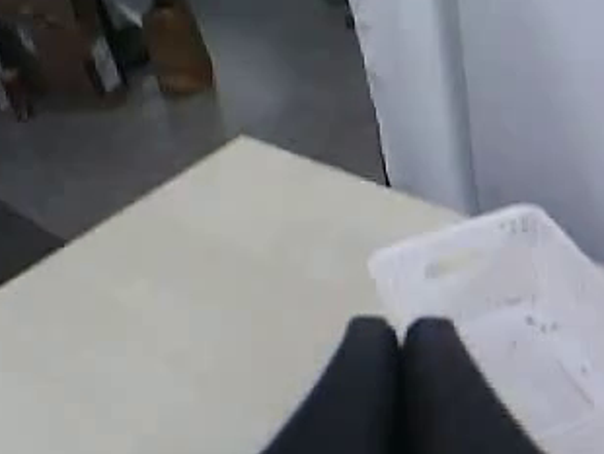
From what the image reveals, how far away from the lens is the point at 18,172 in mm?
2540

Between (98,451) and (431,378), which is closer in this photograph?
(431,378)

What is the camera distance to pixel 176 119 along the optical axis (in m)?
2.616

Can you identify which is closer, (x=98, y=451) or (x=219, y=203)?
(x=98, y=451)

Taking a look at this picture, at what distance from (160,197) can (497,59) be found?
1.254 ft

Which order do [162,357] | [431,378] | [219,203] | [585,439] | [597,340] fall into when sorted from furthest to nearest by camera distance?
[219,203]
[162,357]
[597,340]
[585,439]
[431,378]

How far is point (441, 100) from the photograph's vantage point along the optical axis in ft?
3.440

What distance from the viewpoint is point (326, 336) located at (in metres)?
0.802

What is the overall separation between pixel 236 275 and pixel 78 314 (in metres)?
0.143

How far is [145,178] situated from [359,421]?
2350 millimetres

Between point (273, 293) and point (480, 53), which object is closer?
point (273, 293)

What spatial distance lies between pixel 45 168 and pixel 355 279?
1829 mm

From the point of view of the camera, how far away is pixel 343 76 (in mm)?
2654

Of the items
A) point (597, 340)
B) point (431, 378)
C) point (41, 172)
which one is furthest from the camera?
point (41, 172)

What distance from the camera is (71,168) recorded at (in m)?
2.507

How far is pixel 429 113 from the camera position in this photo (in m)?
1.072

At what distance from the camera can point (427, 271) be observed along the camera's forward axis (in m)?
0.791

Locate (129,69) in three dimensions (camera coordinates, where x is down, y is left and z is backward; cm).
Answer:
(-48.0, 52.1, -293.3)

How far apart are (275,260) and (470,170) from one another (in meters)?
0.313

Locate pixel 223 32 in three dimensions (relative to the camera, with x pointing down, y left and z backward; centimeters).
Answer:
(-61.8, 25.1, -303.2)

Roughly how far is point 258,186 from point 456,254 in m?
0.288

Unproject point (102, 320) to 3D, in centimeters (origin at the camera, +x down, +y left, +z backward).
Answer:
(8.1, 17.5, -87.6)

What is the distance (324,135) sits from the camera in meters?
2.411
